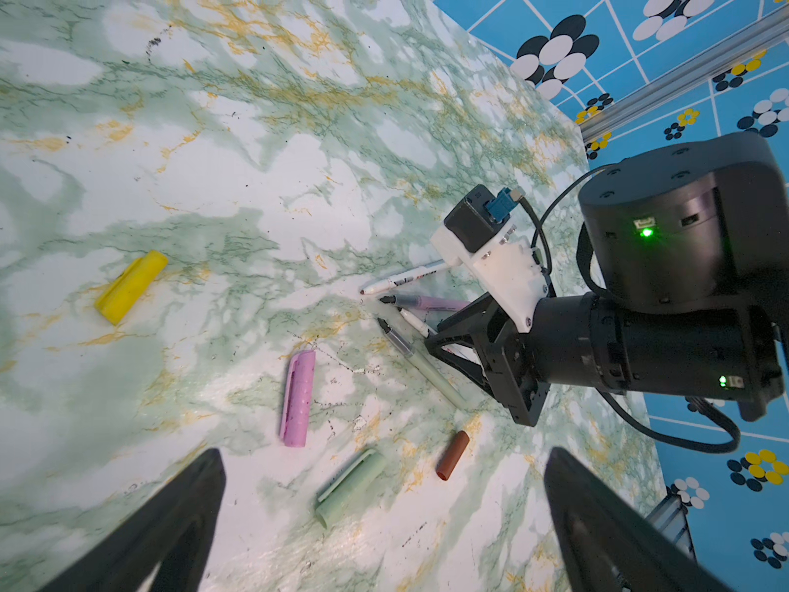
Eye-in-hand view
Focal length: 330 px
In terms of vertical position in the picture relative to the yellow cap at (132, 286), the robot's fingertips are further down.
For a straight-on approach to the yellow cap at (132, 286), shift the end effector 13.3 cm left and 0.4 cm up.
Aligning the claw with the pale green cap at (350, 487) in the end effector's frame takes 1.8 cm left and 13.3 cm down.
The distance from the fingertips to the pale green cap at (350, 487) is 15.6 cm.
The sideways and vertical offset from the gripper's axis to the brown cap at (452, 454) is 6.6 cm right and 17.1 cm down.
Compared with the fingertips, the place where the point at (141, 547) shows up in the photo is lower.
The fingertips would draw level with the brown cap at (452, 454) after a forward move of 13.1 cm.
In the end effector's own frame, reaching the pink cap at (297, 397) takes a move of 5.3 cm left, 7.6 cm down and 9.9 cm forward.
